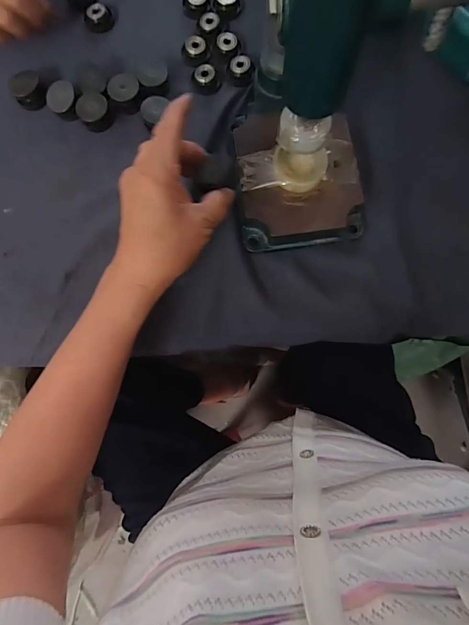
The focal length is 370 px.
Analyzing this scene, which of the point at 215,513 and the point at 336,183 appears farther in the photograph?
the point at 336,183

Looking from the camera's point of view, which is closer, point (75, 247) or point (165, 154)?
point (165, 154)

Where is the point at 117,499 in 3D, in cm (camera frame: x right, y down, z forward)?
(-14.5, 23.1, 45.9)

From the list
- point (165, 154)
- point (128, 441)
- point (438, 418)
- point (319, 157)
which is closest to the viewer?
point (165, 154)

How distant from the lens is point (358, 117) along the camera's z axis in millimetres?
386

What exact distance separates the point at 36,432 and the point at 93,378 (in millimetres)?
53

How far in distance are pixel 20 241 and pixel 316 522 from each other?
14.15 inches

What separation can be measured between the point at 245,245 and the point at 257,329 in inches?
3.24

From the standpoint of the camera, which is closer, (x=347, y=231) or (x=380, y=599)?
(x=380, y=599)

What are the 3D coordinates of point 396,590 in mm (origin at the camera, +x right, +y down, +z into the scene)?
(75, 129, 173)

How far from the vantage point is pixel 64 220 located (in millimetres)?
370

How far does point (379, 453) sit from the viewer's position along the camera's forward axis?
33.0 cm

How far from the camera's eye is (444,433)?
814 millimetres

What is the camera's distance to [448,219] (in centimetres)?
35.2

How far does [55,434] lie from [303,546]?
0.183m

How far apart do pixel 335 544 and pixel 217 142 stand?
35.9cm

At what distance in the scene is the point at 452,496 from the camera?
22.7 cm

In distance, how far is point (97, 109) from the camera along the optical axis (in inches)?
15.15

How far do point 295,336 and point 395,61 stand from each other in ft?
0.992

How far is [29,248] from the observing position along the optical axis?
0.368 meters

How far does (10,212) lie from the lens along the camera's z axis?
14.87 inches

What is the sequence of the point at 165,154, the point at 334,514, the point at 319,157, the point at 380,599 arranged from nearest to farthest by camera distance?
the point at 380,599
the point at 334,514
the point at 165,154
the point at 319,157

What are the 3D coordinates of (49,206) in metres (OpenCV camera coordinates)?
(-0.187, -0.107, 0.377)
